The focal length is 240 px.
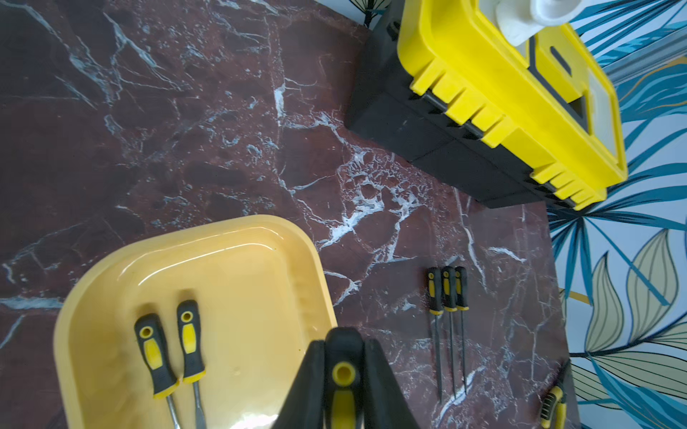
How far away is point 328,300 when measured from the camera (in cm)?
21.0

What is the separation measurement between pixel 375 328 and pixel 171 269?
232mm

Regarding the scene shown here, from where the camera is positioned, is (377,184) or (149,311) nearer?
(149,311)

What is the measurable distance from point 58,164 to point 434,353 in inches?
17.66

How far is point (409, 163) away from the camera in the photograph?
377 mm

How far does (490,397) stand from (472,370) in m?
0.059

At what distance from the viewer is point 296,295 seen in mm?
255

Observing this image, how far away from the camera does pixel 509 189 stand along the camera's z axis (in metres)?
0.372

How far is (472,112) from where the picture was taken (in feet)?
0.744

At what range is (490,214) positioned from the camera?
1.529ft

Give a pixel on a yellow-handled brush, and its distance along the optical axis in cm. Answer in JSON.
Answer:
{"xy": [554, 404], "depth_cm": 44.1}

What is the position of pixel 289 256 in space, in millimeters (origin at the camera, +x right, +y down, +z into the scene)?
(-56, 42, 252)

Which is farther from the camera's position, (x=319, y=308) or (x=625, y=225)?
(x=625, y=225)

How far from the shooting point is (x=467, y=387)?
1.199 ft

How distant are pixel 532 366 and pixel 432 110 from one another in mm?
503

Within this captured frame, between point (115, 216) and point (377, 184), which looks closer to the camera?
point (115, 216)

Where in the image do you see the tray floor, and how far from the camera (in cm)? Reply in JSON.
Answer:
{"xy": [242, 282], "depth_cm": 23.6}

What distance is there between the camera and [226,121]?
0.257 metres

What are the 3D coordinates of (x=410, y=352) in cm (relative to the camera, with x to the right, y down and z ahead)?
(9.1, 17.6, 32.4)
